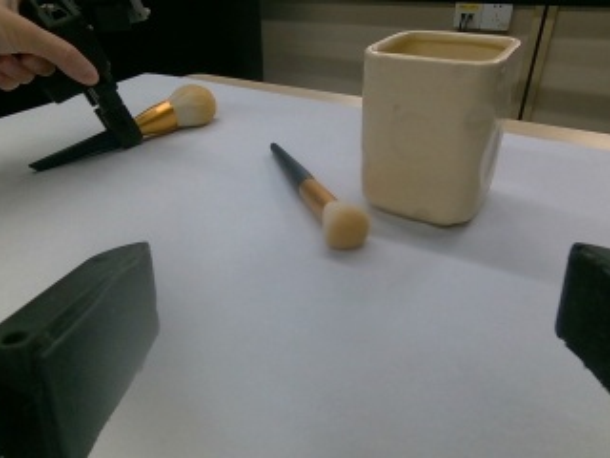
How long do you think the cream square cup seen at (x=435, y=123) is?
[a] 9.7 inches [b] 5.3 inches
[b]
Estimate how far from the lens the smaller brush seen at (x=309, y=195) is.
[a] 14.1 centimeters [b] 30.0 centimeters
[b]
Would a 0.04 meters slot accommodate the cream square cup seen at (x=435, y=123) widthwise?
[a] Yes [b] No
[b]
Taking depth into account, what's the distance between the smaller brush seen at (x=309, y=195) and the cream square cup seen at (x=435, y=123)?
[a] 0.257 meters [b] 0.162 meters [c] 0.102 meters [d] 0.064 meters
[c]
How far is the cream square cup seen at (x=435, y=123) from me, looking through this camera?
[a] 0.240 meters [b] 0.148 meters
[a]
